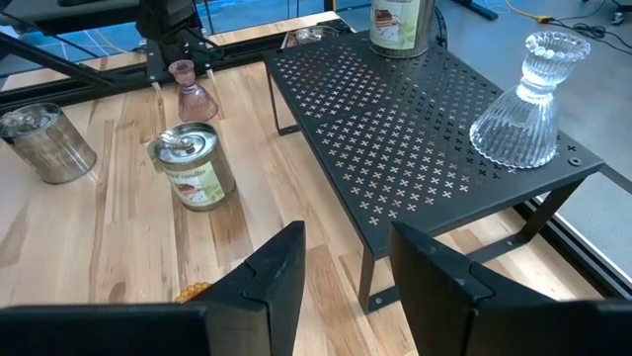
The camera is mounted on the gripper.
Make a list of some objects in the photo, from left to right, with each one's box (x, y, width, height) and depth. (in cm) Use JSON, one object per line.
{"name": "metal tin can", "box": [0, 104, 97, 80], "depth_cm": 40.8}
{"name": "metal tin can", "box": [154, 123, 82, 88], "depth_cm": 36.4}
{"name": "clear glass vase", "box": [169, 60, 49, 62], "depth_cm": 53.6}
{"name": "black metal shelf", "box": [265, 33, 338, 279], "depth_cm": 29.4}
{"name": "metal tin can", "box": [369, 0, 65, 58], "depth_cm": 36.8}
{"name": "clear glass vase", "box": [470, 32, 121, 136], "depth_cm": 25.1}

